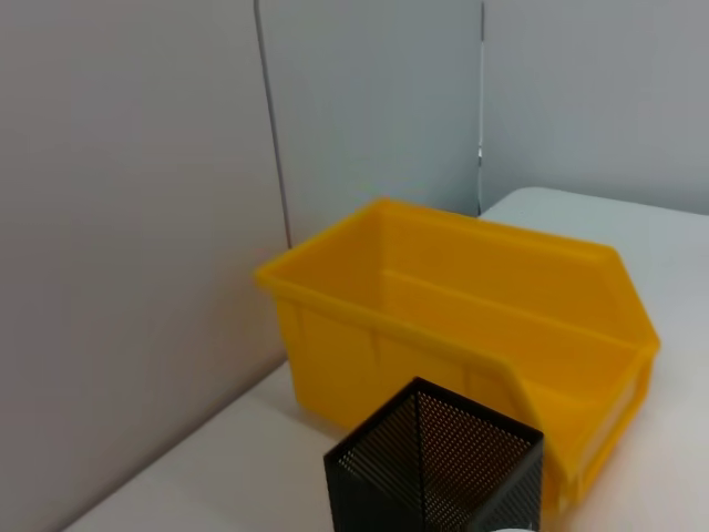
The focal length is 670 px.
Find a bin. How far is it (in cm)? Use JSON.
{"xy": [527, 321], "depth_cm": 47.6}
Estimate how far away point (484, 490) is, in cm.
34.2
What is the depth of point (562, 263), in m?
0.441
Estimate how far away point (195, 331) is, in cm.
47.7
